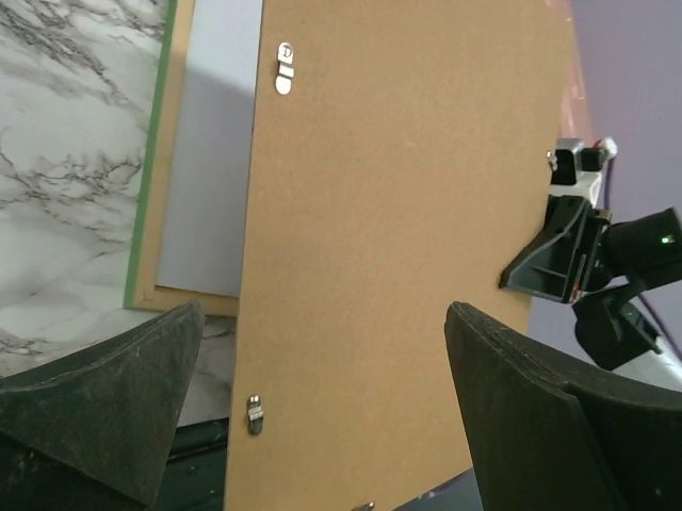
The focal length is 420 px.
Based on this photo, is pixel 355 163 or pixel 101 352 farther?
pixel 355 163

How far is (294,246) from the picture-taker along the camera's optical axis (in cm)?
21.8

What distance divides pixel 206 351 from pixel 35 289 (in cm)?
14.5

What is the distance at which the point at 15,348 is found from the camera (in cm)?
28.1

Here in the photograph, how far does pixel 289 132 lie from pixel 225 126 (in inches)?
9.61

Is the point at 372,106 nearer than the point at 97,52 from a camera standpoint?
Yes

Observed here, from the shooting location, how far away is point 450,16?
0.263 metres

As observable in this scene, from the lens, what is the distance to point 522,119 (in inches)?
13.16

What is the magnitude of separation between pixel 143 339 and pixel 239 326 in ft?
0.332

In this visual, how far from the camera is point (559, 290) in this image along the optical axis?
0.386 metres

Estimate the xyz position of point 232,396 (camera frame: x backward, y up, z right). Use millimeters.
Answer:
(-210, -69, -56)

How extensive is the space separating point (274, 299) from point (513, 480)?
147mm

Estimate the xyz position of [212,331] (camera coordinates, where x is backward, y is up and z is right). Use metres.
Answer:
(-0.393, -0.067, -0.124)

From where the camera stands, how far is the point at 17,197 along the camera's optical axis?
0.944 feet

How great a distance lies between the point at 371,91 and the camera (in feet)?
0.768

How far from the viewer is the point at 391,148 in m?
0.250

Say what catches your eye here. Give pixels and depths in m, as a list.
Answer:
- pale blank panel [208,160]: 0.403 m

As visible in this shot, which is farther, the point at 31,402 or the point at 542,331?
the point at 542,331
